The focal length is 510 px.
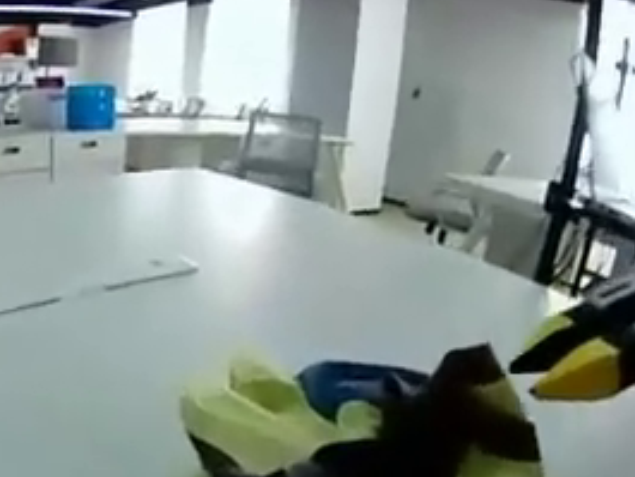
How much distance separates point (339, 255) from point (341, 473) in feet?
1.667

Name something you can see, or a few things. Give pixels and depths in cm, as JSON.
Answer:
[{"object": "crumpled garment", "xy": [370, 463], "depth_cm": 19.0}]

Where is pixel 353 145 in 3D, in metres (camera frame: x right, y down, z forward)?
(0.320, -0.807, 4.308)

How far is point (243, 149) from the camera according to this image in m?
3.106

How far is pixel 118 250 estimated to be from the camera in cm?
58.1

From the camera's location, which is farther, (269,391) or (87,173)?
(87,173)

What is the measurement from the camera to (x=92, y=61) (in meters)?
6.511

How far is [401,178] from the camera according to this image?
18.637ft

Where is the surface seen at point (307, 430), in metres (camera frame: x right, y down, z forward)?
(-0.003, 0.091, 0.230)

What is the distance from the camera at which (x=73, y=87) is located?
2.476 m

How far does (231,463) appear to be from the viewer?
20.5 centimetres

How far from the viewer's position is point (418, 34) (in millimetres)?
5418

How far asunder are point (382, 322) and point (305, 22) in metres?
4.842

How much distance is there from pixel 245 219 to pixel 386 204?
4.912m

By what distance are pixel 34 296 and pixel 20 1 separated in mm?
7168

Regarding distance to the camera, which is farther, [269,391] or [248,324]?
[248,324]

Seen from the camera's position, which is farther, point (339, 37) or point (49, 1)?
point (49, 1)

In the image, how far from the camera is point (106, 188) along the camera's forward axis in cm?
94.4
